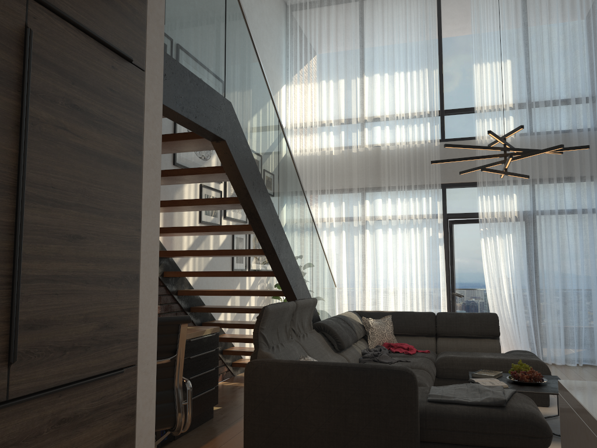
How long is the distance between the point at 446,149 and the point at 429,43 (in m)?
1.57

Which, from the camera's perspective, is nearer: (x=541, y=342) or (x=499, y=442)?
(x=499, y=442)

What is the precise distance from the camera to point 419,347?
5539mm

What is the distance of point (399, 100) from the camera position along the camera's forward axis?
763 centimetres

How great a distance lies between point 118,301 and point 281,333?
2027 mm

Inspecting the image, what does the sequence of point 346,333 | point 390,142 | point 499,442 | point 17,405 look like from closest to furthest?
1. point 17,405
2. point 499,442
3. point 346,333
4. point 390,142

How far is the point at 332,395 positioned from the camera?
10.0ft

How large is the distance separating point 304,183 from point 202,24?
4.94 m

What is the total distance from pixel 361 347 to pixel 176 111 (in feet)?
11.0

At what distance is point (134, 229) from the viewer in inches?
77.7

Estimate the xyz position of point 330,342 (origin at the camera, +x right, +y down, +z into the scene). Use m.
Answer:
(0.29, 1.05, 4.58)

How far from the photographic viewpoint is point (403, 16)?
25.4 feet

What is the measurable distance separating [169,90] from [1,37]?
1163mm

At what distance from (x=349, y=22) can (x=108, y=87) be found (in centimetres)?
686

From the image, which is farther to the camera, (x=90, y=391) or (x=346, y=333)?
(x=346, y=333)

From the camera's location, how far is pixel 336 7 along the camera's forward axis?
806 cm

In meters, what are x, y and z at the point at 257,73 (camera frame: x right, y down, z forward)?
(-0.31, -1.12, 3.85)

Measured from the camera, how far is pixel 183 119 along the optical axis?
2.73m

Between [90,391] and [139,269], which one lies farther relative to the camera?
[139,269]

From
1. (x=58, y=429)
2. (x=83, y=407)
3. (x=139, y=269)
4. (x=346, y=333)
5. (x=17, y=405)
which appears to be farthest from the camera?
(x=346, y=333)

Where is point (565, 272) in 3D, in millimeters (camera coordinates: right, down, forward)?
(3493, 630, 6771)

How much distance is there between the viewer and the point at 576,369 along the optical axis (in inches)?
253

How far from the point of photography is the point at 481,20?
24.1 feet
